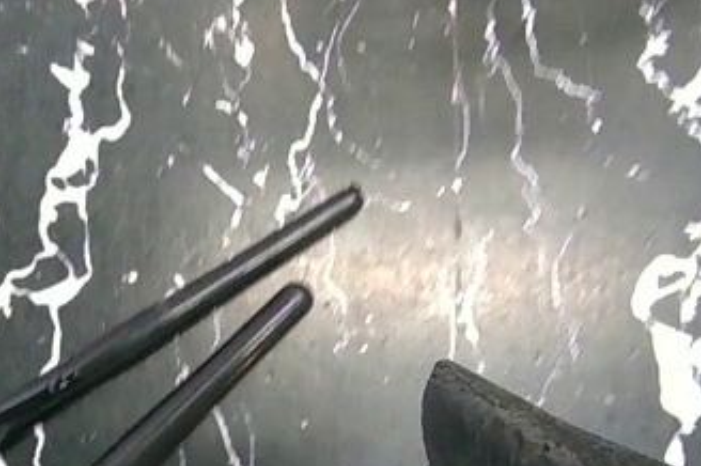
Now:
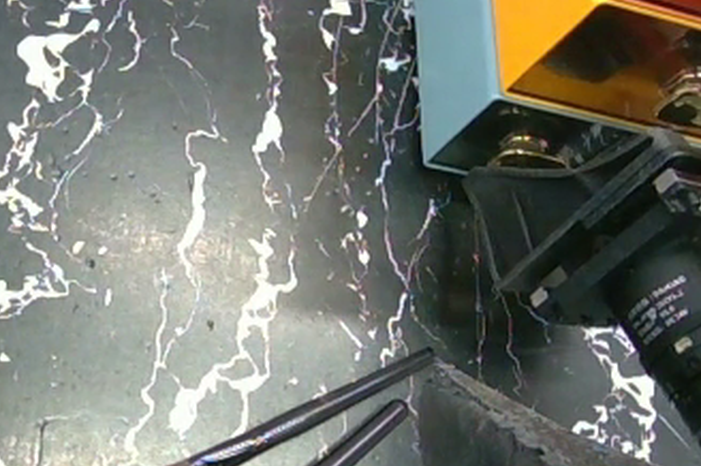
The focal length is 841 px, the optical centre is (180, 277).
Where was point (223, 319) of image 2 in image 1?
[17, 201]
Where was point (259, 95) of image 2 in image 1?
out of view
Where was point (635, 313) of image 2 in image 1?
moved
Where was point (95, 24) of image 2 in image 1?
out of view
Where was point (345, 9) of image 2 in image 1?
out of view
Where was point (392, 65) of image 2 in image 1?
out of view
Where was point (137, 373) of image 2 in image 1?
out of view
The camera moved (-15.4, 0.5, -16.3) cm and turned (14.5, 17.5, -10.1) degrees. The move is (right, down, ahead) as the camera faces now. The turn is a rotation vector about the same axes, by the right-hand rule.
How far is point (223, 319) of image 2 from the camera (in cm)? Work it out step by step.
Match in image 1: (17, 201)
Lens distortion: small
With the camera's turn undone = (17, 201) rotated by (-14.5, -17.5, 10.1) degrees = (-279, 364)
Parallax in x = -279 - 223 = -502 px
Pixels from centre = -279 - 180 = -459 px
Depth = (focal length × move right - pixels from centre × move ahead) / parallax = (841 × (-15.4) - (-459) × (-16.3)) / (-502) = (-12951.4 - 7481.7) / (-502) = -20433.1 / (-502) = 40.7 cm
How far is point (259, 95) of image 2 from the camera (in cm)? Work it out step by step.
Match in image 1: out of view, so can't triangulate
Estimated depth ≈ 46.1 cm
